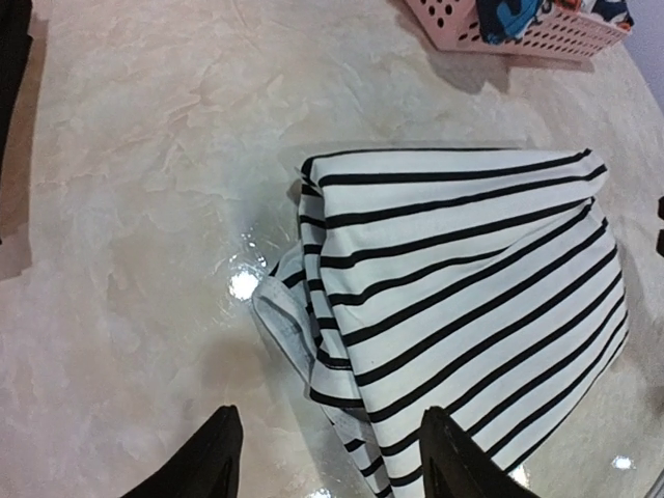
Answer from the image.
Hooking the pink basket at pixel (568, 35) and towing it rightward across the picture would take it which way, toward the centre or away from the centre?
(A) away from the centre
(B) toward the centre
(A)
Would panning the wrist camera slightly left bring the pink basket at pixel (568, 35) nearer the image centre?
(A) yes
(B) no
(B)
